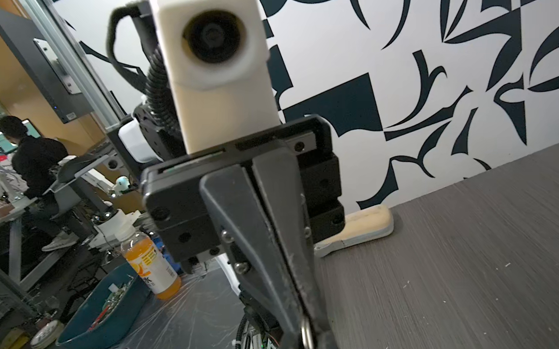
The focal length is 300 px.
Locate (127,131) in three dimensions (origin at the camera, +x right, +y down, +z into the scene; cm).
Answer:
(-21.8, -5.8, 45.5)

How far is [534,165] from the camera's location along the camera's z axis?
59.2 centimetres

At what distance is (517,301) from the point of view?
1.292 ft

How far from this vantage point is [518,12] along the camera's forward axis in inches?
22.49

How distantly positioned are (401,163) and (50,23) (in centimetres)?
79.7

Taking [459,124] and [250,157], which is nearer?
[250,157]

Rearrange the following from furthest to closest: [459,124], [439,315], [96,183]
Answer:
[96,183], [459,124], [439,315]

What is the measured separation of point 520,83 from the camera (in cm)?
62.7

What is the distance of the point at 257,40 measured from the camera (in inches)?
4.11

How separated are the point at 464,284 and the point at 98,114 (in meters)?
0.790

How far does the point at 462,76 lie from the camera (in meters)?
0.630

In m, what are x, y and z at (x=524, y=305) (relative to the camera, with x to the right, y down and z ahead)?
(0.353, 0.176, 0.385)

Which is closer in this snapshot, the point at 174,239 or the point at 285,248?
the point at 285,248

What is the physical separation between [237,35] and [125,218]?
135.9 centimetres

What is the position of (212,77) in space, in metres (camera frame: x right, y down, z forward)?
(-0.023, -0.033, 0.109)

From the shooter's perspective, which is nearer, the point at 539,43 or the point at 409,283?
the point at 409,283

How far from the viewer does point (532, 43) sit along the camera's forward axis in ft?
1.945

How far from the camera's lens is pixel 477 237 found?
20.14 inches

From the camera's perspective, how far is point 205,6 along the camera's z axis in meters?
0.091

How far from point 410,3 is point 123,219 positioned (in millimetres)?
1255

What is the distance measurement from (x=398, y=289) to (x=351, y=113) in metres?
0.375

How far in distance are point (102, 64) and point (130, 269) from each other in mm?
532

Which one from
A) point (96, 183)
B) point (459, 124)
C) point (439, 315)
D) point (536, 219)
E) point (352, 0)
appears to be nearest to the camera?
point (439, 315)
